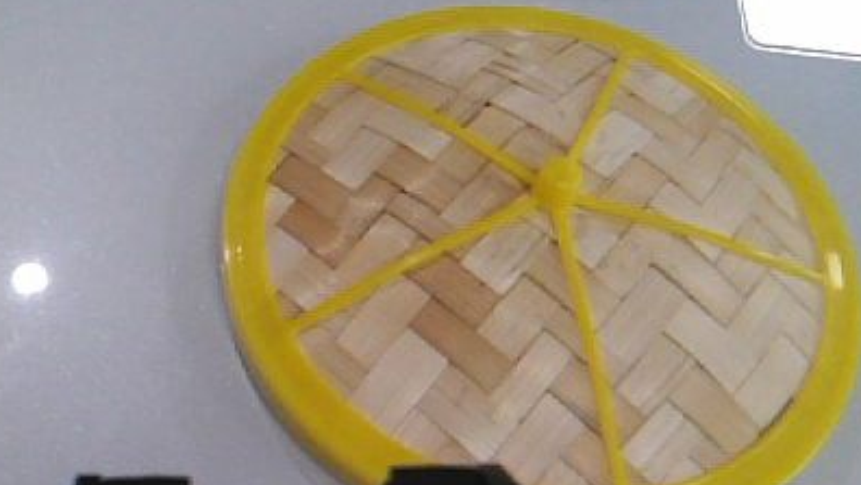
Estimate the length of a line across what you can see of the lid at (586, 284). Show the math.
Physical span ≈ 21.8 cm
Endpoints: (229, 187), (858, 358)
Apparent span = √((858 − 229)² + (358 − 187)²) = 652 px
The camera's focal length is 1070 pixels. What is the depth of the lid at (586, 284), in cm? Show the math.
Depth = focal length × physical span / apparent span = 1070 × 21.8 / 652 = 35.8 cm
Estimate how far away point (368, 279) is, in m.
0.352
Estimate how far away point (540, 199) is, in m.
0.356
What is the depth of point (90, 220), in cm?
39.4
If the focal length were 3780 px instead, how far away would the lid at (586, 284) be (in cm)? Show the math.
Depth = focal length × physical span / apparent span = 3780 × 21.8 / 652 = 126.4 cm
